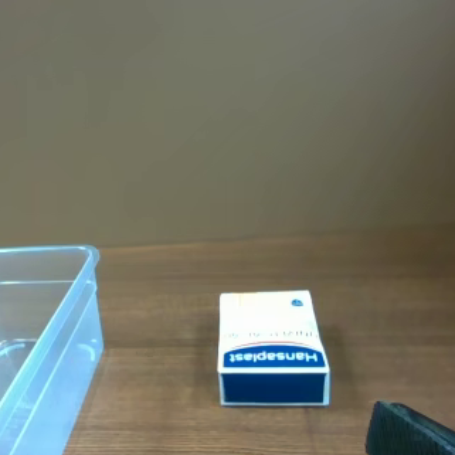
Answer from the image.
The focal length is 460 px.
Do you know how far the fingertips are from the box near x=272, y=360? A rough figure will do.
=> I'd put it at 26 centimeters.
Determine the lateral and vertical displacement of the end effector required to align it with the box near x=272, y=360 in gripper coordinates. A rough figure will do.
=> The gripper should go 8 centimeters right and 14 centimeters down.
